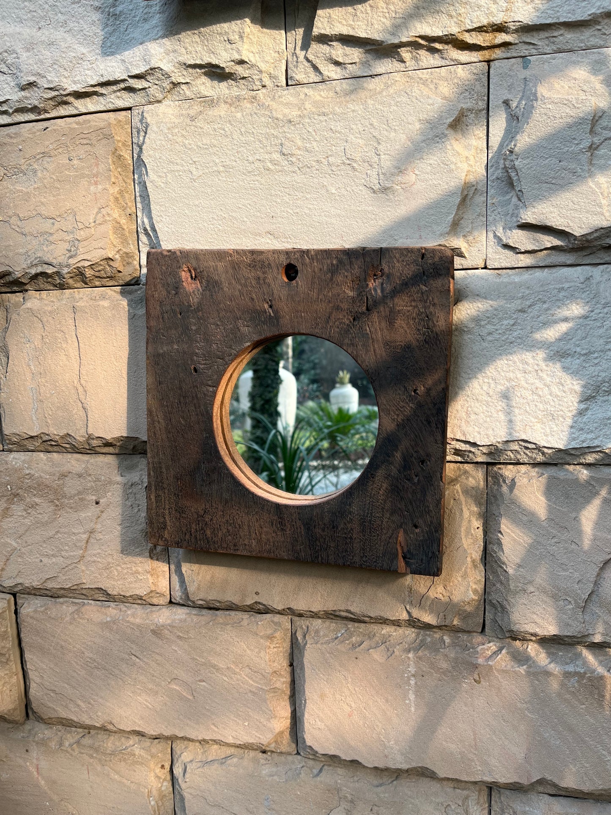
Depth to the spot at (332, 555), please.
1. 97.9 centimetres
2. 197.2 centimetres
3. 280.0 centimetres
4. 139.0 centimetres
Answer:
1
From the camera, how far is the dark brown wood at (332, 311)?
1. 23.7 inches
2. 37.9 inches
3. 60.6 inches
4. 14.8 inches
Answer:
2
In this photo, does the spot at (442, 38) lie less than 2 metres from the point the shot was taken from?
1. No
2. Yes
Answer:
2
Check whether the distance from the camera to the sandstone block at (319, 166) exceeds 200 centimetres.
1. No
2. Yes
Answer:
1
